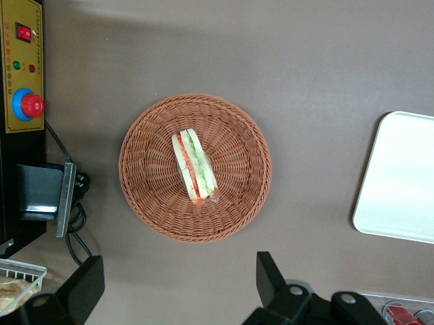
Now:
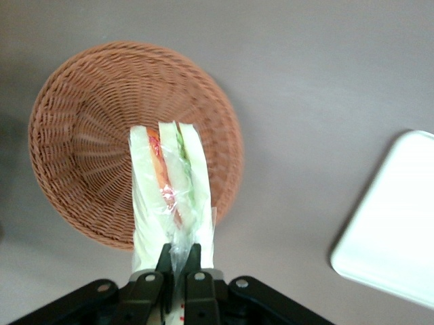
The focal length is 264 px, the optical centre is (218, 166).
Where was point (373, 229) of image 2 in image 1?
[380, 191]
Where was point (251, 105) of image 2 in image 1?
[267, 119]
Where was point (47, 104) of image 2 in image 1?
[129, 148]
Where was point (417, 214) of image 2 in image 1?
[411, 173]
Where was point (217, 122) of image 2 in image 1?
[245, 135]
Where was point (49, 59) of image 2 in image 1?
[120, 117]
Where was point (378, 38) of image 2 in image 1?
[348, 53]
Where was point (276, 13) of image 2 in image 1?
[272, 52]
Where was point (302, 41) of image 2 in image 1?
[295, 67]
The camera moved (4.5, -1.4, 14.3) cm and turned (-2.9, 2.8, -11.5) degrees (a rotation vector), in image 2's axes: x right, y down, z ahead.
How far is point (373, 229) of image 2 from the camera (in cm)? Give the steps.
In image 1: (380, 191)
Lens distortion: small
Corrected for the turn = (380, 191) rotated by (2.9, -2.8, 11.5) degrees = (355, 207)
Shift in y = 207 − 229 = -22 px
Pixels from centre = 207 − 166 = 41 px
Depth = (focal length × move down − pixels from centre × move ahead) ÷ shift = (264 × (-1.4) − 41 × 14.3) ÷ (-22) = (-369.6 − 586.3) ÷ (-22) = -955.9 ÷ (-22) = 43.4 cm
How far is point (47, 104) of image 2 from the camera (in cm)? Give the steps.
In image 1: (129, 148)
Lens distortion: small
Corrected for the turn = (129, 148) rotated by (2.9, -2.8, 11.5) degrees = (121, 115)
Shift in x = 121 − 47 = 74 px
Pixels from centre = 121 − 218 = -97 px
Depth = (focal length × move right − pixels from centre × move ahead) ÷ shift = (264 × 4.5 − (-97) × 14.3) ÷ 74 = (1188 − (-1387.1)) ÷ 74 = 2575.1 ÷ 74 = 34.8 cm
